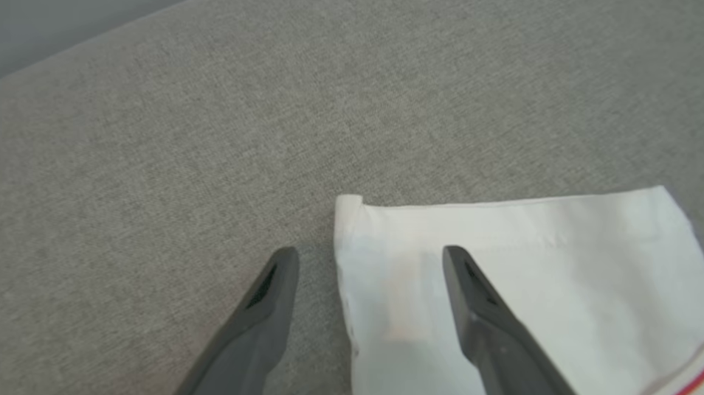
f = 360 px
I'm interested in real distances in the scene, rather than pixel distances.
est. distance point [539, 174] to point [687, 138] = 8 cm
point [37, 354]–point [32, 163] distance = 7 cm
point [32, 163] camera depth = 14 cm
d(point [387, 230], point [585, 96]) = 11 cm
